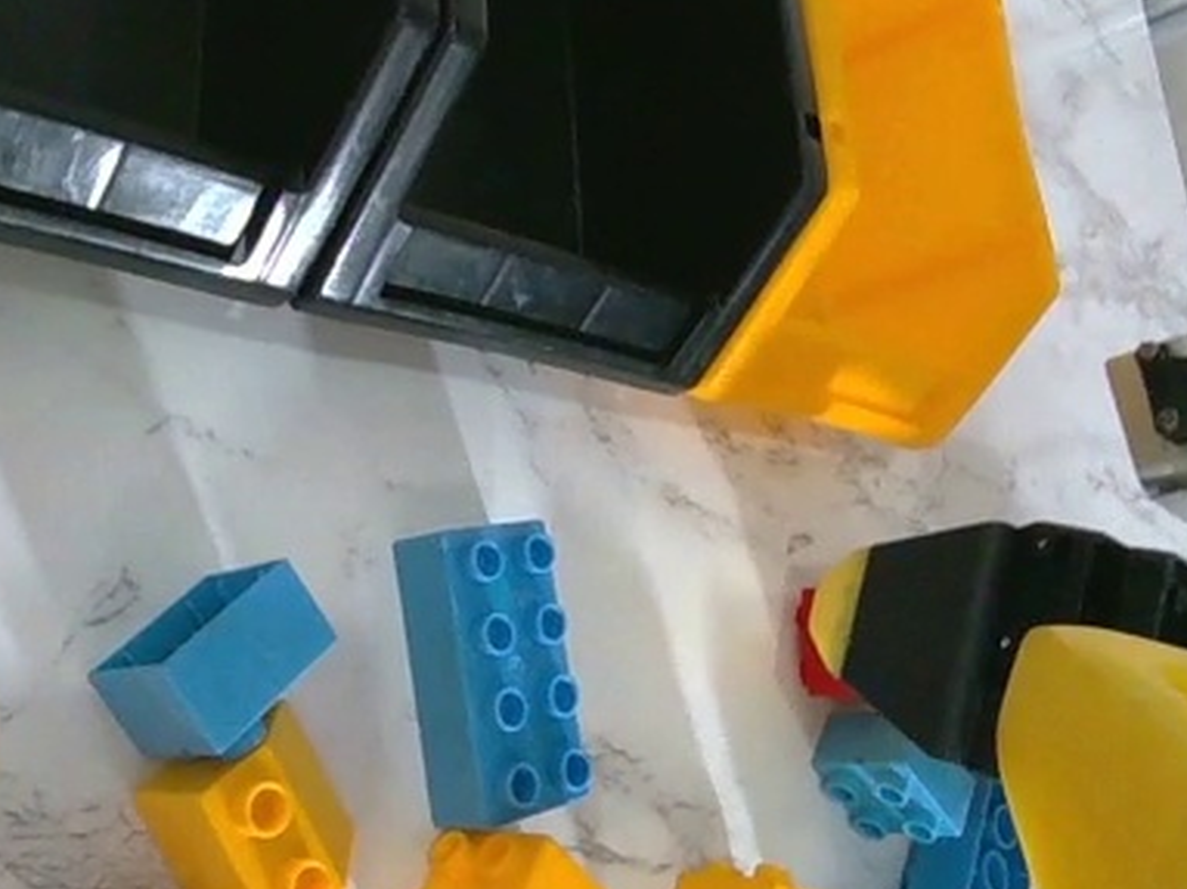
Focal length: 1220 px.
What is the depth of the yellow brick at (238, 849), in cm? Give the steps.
Real span ≈ 3.2 cm
Edges: (181, 881), (336, 797)
Apparent span = √((336 - 181)² + (881 - 797)²) = 176 px
Depth = focal length × real span / apparent span = 1220 × 3.2 / 176 = 22.2 cm
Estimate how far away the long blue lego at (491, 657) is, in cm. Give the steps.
Real span ≈ 6.2 cm
Edges: (472, 528), (515, 819)
Apparent span = √((515 - 472)² + (819 - 528)²) = 294 px
Depth = focal length × real span / apparent span = 1220 × 6.2 / 294 = 25.7 cm
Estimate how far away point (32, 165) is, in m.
0.21
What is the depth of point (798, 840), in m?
0.34
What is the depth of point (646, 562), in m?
0.33
